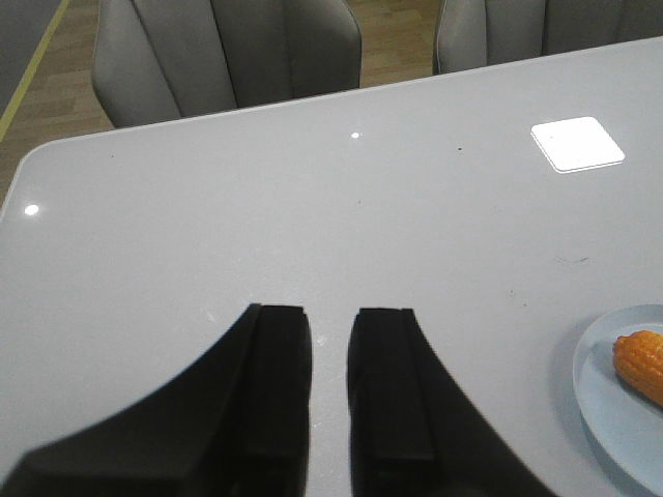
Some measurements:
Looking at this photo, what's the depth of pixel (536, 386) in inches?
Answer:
18.1 inches
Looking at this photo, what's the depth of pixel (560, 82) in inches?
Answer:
30.4 inches
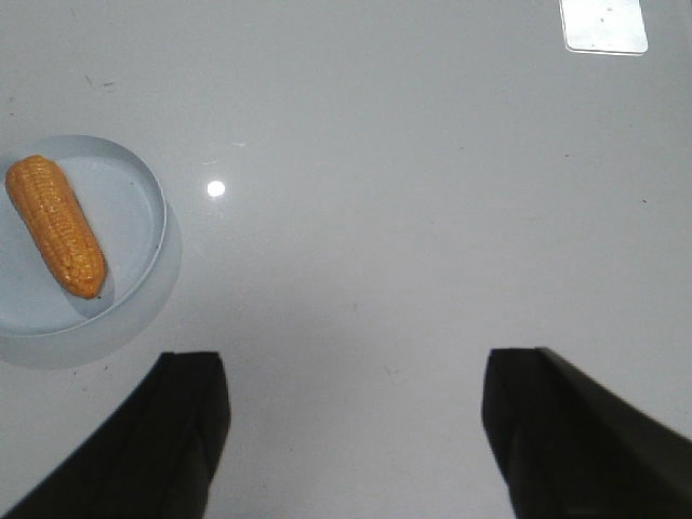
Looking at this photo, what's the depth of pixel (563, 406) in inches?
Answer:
3.7 inches
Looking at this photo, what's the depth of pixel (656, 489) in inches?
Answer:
2.8 inches
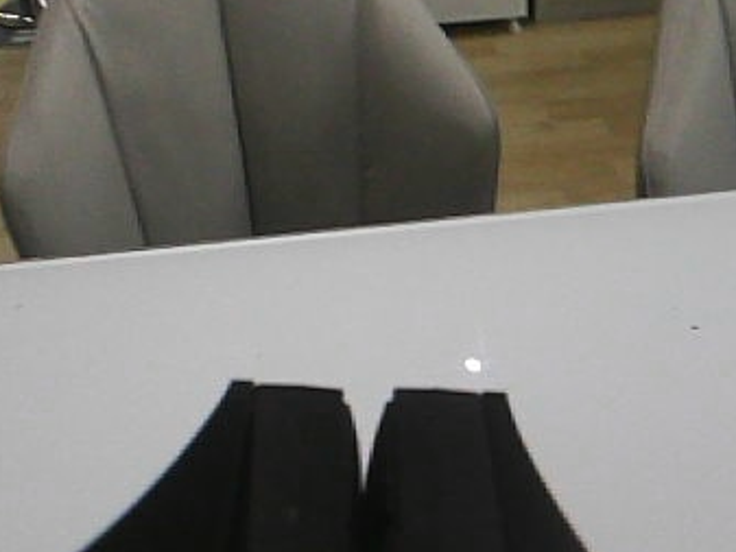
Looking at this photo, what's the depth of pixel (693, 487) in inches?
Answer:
24.1 inches
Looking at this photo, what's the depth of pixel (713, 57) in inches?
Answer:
39.8 inches
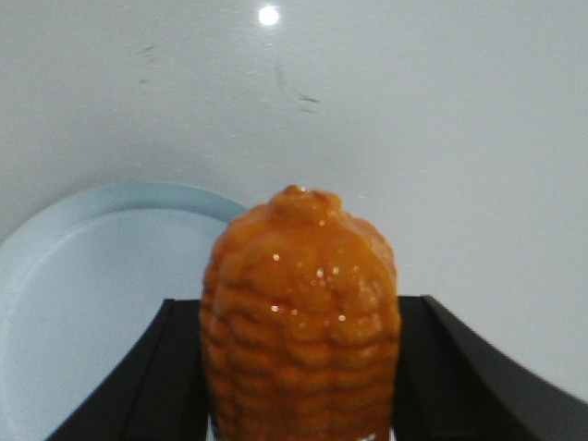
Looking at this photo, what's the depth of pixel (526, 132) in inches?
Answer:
10.6 inches
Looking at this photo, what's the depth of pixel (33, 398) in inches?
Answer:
9.0 inches
